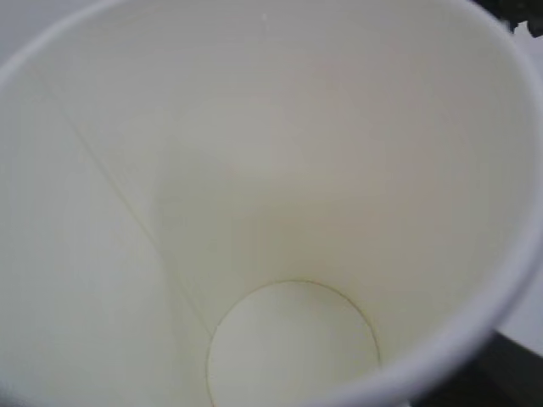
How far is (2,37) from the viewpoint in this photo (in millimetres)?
400

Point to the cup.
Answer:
(280, 211)

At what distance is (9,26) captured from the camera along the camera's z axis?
406 millimetres
